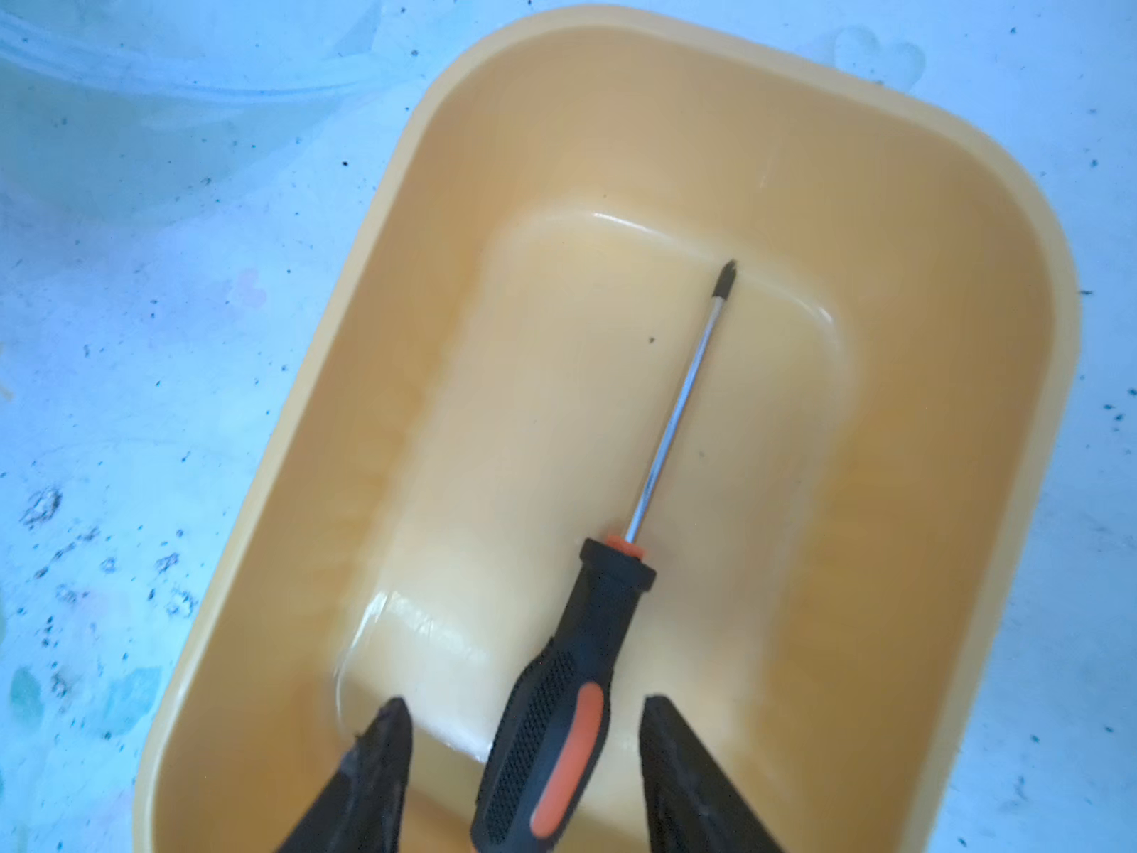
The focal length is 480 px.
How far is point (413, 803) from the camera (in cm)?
16.5
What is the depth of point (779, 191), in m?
0.143
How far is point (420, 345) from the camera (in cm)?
16.2
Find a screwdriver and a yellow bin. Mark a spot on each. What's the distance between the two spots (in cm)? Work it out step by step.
Screwdriver: pixel (556, 715), depth ≈ 14.1 cm
Yellow bin: pixel (622, 149), depth ≈ 15.5 cm
Gap in the image plane ≈ 16.5 cm
Depth gap = 15.5 − 14.1 = 1.4 cm
Total distance = √(gap in the image plane² + depth gap²) = √(16.5² + 1.4²) = 16.6 cm
